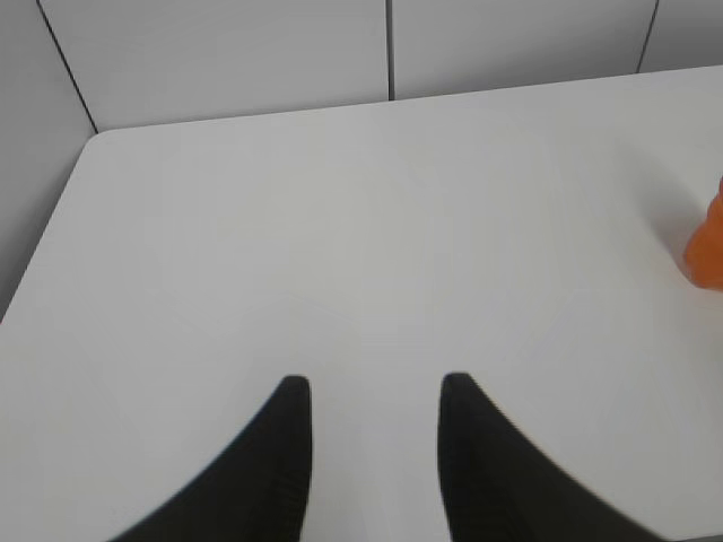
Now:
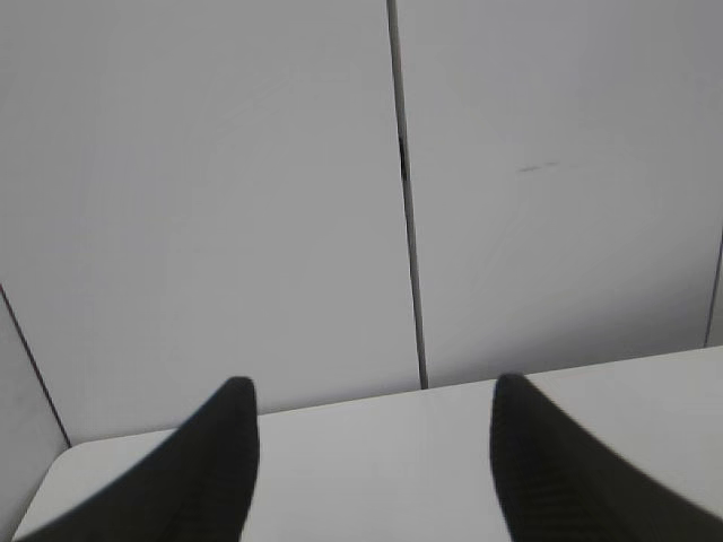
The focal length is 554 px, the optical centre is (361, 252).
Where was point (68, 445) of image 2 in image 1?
[95, 131]
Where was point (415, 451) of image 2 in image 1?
[379, 136]
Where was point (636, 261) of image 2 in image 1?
out of view
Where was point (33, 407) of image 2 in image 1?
[65, 90]
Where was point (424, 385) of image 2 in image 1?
[391, 96]
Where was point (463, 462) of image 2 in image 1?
[416, 142]
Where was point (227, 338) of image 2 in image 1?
[226, 40]
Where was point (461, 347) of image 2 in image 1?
[424, 65]
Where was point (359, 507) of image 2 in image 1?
[335, 166]
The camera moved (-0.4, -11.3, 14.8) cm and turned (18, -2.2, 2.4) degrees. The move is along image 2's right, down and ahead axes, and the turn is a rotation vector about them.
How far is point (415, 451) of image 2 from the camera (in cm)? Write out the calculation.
Same point in image 1: (379, 136)
Lens distortion: small
Without the rotation = (379, 136) rotated by (-18, 2.2, -2.4) degrees = (399, 311)
Parallax in y = 311 − 451 = -140 px
Pixels from centre = 311 − 252 = 59 px
Depth = (focal length × move down − pixels from centre × move ahead) / parallax = (554 × (-11.3) − 59 × 14.8) / (-140) = (-6260.2 − 873.2) / (-140) = -7133.4 / (-140) = 51.0 cm
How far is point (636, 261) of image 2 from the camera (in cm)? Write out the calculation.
Same point in image 1: out of view, so can't triangulate
Estimated depth ≈ 57.9 cm
